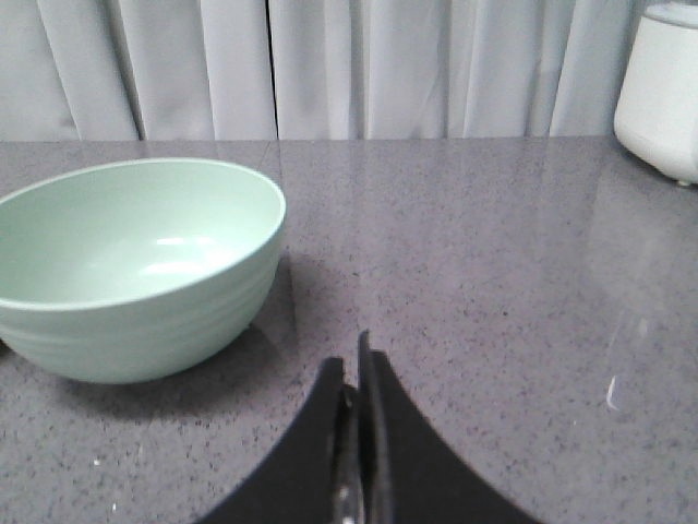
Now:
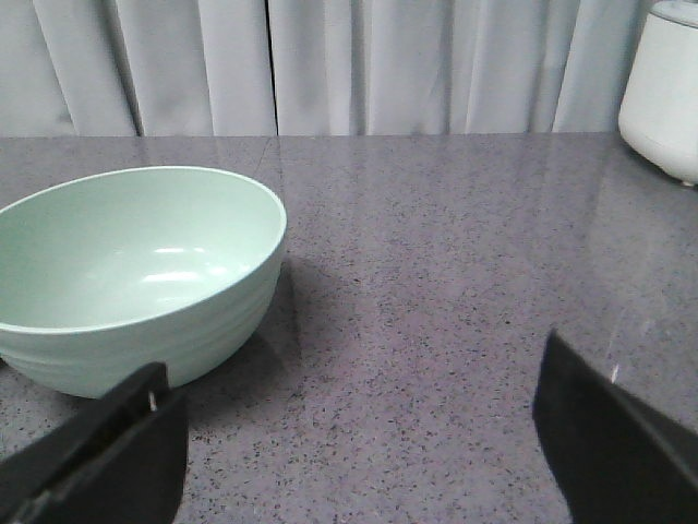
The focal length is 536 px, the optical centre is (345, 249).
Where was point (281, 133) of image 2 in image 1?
[282, 137]
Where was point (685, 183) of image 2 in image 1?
[681, 183]
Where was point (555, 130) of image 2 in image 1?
[552, 134]
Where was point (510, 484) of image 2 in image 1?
[508, 466]
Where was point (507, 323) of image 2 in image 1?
[505, 314]
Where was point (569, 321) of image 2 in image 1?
[567, 312]
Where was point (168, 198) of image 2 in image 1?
[169, 191]
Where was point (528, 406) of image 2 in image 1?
[525, 392]
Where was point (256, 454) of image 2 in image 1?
[255, 439]
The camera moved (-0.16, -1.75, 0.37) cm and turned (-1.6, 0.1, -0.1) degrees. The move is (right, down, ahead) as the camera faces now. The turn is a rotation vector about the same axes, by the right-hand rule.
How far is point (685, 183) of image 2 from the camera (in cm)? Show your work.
In image 1: (681, 183)
Lens distortion: small
Corrected for the turn = (681, 183) rotated by (1.6, -0.1, 0.1) degrees = (681, 168)
Shift in y = 168 - 183 = -15 px
Pixels from centre = 168 - 249 = -81 px
Depth = (focal length * move down - pixels from centre * move ahead) / shift = (536 * (-1.75) - (-81) * 0.37) / (-15) = (-938 - (-29.97)) / (-15) = -908.03 / (-15) = 60.5 cm
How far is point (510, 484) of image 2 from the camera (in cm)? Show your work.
In image 1: (508, 466)
Lens distortion: small
Corrected for the turn = (508, 466) rotated by (1.6, -0.1, 0.1) degrees = (505, 449)
Shift in y = 449 - 484 = -35 px
Pixels from centre = 449 - 249 = 200 px
Depth = (focal length * move down - pixels from centre * move ahead) / shift = (536 * (-1.75) - 200 * 0.37) / (-35) = (-938 - 74) / (-35) = -1012 / (-35) = 28.9 cm
